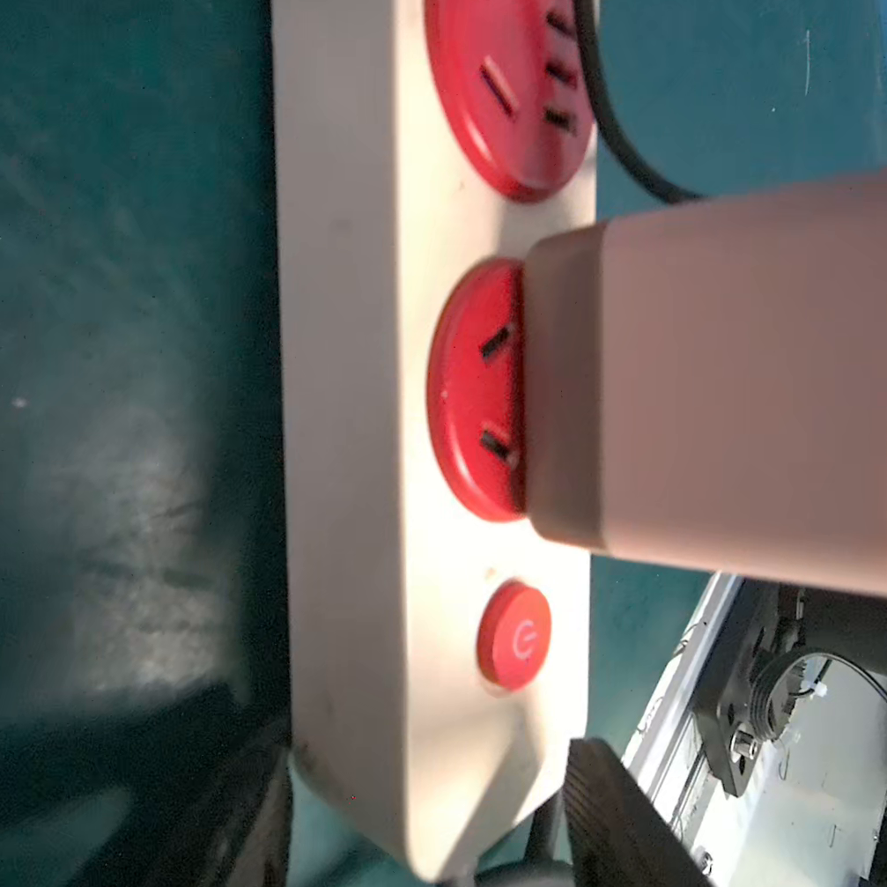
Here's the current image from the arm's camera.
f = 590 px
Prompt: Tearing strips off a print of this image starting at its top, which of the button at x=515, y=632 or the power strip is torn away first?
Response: The power strip

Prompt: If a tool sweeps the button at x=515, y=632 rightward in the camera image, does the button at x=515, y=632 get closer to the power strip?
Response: No

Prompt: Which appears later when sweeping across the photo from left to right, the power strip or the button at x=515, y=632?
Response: The button

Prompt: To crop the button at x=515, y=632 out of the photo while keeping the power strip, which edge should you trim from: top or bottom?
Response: Bottom

